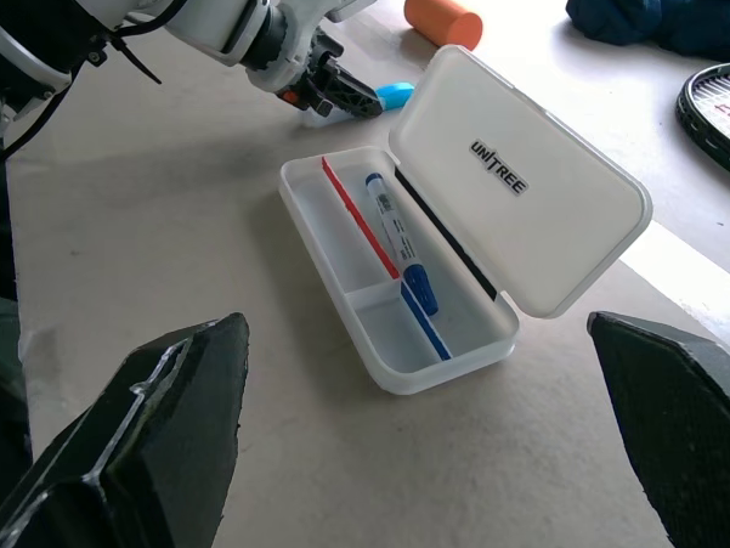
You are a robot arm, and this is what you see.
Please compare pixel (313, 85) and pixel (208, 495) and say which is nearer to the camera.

Pixel (208, 495) is closest.

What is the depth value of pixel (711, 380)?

Approximately 6.9 centimeters.

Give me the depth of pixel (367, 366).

Estimated at 24.9 centimeters.

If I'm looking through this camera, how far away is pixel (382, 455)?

22.4 centimeters.

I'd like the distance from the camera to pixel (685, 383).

7.2 centimeters or so.

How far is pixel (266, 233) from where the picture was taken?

The camera is 31.9 centimeters from pixel (266, 233).

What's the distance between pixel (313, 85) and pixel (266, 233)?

Just about 13.7 centimeters.

